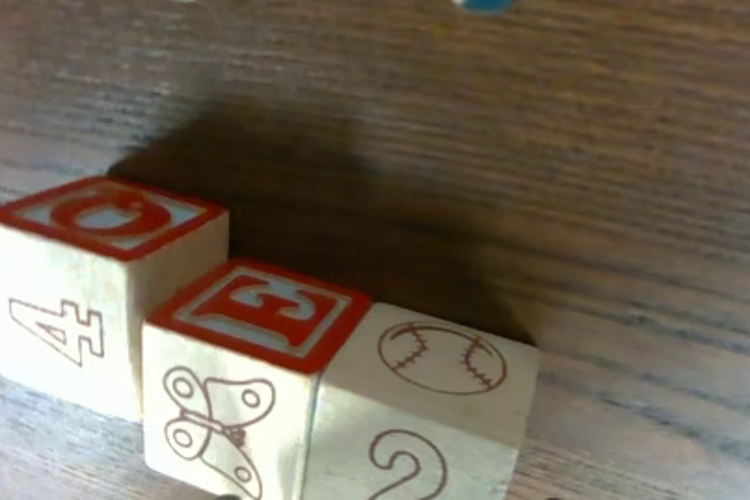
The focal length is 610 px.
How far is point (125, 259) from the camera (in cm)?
9.0
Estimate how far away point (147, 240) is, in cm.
9.6
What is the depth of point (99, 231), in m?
0.096
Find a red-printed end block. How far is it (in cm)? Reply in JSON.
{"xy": [257, 309], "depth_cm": 10.0}
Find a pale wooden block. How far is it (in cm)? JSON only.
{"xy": [92, 246], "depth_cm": 9.2}
